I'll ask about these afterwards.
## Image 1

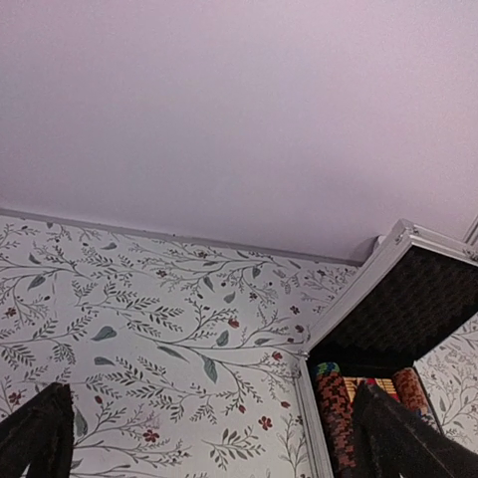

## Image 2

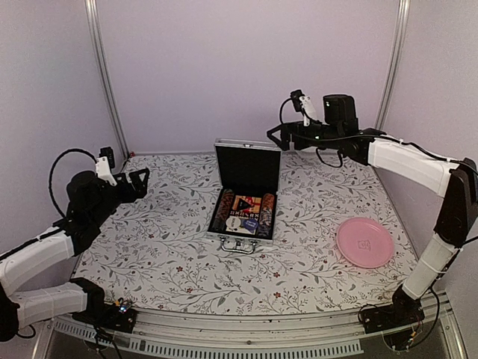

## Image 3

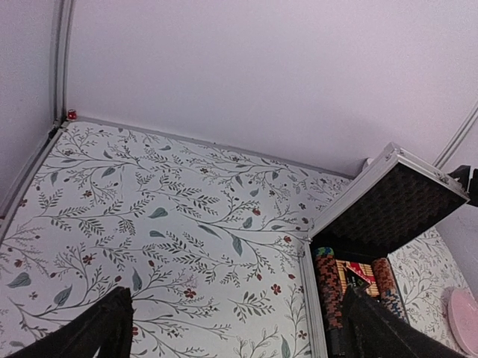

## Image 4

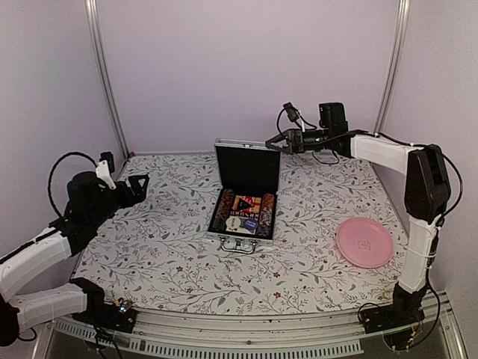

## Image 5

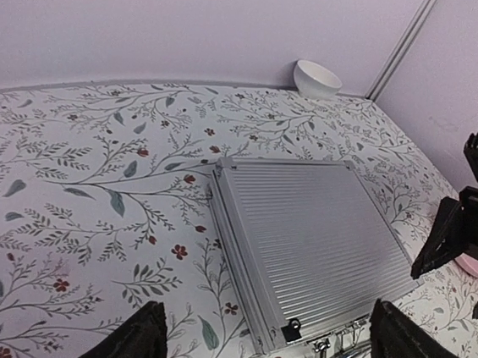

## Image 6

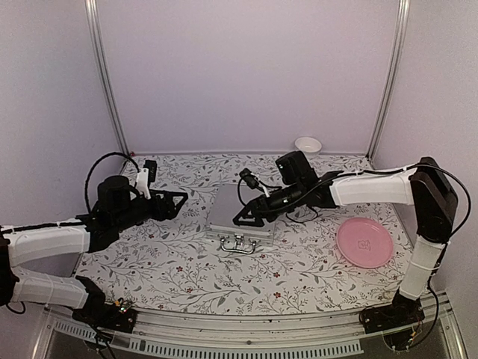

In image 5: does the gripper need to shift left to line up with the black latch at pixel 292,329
no
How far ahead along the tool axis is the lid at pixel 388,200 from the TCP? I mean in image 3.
8.3 in in the pointing direction.
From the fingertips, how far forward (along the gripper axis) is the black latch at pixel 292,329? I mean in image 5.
2.7 in or so.
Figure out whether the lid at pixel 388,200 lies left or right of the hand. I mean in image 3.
Right, no doubt.
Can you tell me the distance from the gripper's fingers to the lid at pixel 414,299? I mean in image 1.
About 12.8 in.
